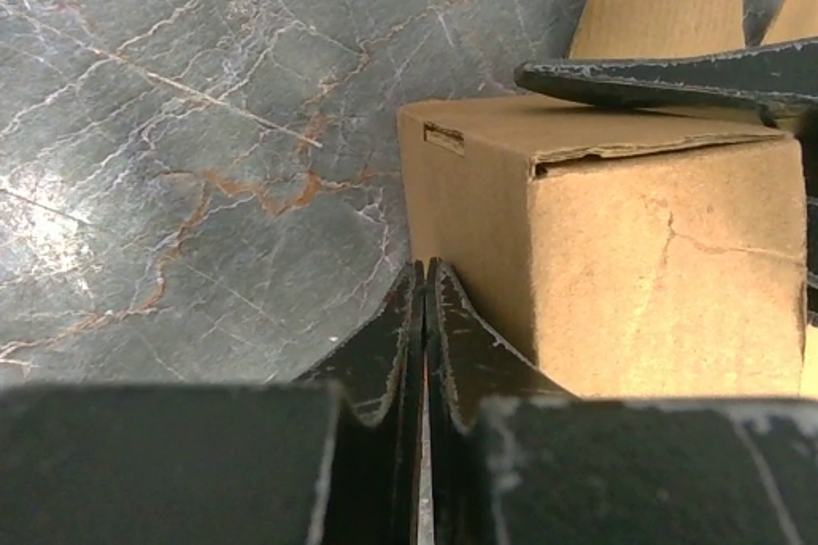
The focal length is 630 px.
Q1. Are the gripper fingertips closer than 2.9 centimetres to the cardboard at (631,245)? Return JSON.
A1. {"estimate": false}

